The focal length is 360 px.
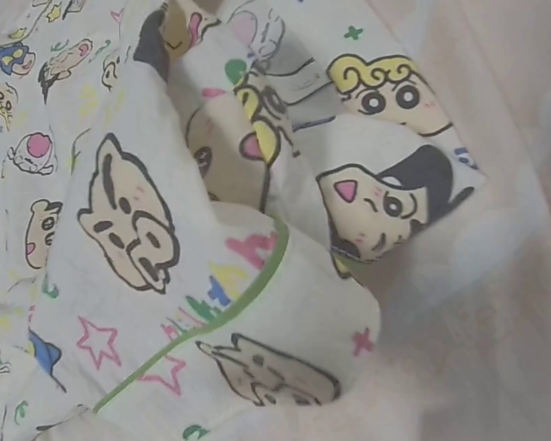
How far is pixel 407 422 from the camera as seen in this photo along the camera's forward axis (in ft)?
0.351

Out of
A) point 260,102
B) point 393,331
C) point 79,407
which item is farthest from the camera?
point 79,407

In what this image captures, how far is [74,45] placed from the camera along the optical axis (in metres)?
0.243

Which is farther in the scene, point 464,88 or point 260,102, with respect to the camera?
point 464,88

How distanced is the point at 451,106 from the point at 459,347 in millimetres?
80

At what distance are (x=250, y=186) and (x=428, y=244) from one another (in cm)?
6.3

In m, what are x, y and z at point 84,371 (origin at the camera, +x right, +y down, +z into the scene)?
(-0.086, 0.067, 0.139)

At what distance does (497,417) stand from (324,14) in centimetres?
16.2

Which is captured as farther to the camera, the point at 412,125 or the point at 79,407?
the point at 79,407

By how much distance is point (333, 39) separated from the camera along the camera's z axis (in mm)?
147

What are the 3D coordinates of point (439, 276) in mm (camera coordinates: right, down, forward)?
(53, 16, 114)

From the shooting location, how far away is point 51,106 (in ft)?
0.783

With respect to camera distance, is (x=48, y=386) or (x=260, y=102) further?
(x=48, y=386)

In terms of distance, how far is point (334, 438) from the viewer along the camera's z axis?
115 millimetres

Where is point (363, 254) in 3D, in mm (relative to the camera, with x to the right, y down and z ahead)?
(27, 10, 110)

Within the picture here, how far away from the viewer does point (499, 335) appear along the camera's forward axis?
4.03 inches

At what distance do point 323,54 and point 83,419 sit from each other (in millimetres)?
226

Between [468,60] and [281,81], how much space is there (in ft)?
0.238

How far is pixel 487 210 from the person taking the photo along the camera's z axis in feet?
0.368

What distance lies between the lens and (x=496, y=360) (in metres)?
0.101

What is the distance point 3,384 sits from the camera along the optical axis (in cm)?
20.5

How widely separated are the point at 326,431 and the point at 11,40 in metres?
0.408

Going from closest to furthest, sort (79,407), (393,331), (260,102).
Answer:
(260,102)
(393,331)
(79,407)
